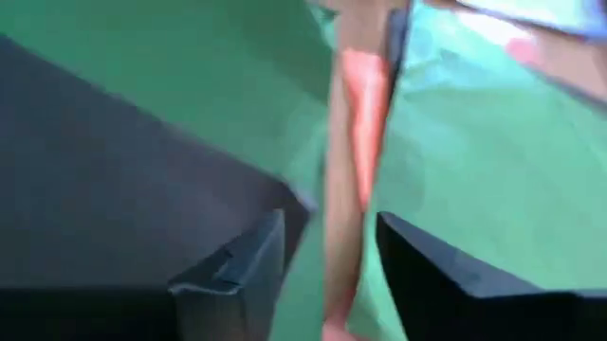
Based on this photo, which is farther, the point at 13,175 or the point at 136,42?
the point at 136,42

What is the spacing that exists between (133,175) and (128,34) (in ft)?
0.219

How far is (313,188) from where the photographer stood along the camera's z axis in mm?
154

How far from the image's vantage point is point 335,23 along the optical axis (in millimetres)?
190

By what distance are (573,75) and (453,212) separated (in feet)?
0.739

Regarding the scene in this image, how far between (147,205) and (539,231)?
0.243 metres

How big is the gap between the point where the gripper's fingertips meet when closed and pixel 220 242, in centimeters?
5.2

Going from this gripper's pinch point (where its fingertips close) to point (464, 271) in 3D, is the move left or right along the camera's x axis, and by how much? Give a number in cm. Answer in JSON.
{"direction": "right", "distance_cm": 2.4}

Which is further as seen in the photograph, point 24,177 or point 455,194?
point 455,194

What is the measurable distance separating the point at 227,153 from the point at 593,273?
0.886ft

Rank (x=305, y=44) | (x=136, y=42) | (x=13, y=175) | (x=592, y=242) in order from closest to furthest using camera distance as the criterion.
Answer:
1. (x=13, y=175)
2. (x=136, y=42)
3. (x=305, y=44)
4. (x=592, y=242)

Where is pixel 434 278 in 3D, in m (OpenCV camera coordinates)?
(0.029, 0.024, 0.069)

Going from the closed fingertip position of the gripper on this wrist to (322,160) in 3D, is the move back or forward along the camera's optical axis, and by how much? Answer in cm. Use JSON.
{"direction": "forward", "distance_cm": 5.1}

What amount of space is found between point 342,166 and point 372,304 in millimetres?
70

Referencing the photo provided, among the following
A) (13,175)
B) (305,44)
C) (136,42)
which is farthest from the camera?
(305,44)

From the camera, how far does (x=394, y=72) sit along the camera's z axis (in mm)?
197

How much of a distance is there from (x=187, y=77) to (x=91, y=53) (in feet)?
0.130

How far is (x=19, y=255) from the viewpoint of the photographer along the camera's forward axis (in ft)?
0.345

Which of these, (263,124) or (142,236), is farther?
(263,124)

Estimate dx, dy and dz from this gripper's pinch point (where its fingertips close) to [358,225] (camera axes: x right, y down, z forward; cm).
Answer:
(1.7, 0.9, 4.9)

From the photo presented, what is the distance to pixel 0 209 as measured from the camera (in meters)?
0.107

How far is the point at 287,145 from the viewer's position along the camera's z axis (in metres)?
0.155

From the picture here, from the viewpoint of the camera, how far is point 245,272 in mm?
62

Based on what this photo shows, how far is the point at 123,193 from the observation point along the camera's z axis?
4.80 inches

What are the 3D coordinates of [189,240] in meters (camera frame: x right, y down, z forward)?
(-0.047, 0.028, 0.126)

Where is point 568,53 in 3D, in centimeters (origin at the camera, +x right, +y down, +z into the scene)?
(25.7, -11.5, 29.6)

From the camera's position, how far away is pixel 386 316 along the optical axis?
147 millimetres
